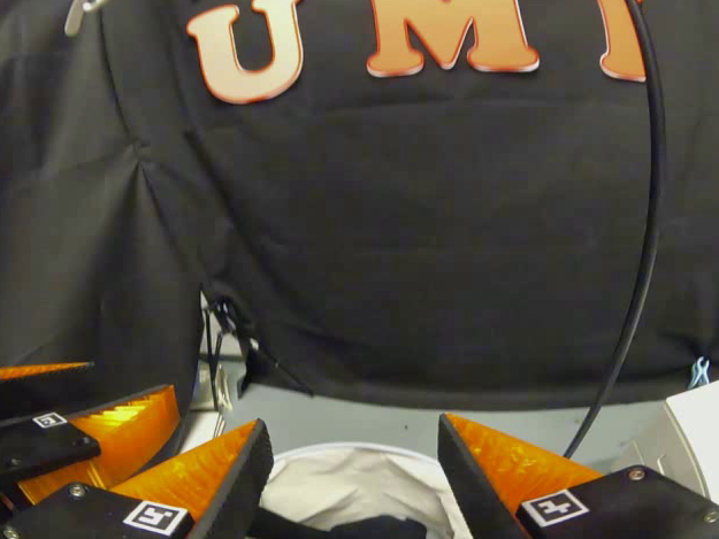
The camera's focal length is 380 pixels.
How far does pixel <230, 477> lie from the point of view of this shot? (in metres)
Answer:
0.095m
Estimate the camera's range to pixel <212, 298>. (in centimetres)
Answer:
100.5cm
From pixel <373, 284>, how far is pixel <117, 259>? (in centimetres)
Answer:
65.5cm
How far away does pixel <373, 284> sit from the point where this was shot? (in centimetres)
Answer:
89.2cm
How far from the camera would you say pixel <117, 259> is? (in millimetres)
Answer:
783mm
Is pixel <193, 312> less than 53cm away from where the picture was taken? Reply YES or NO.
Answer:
NO
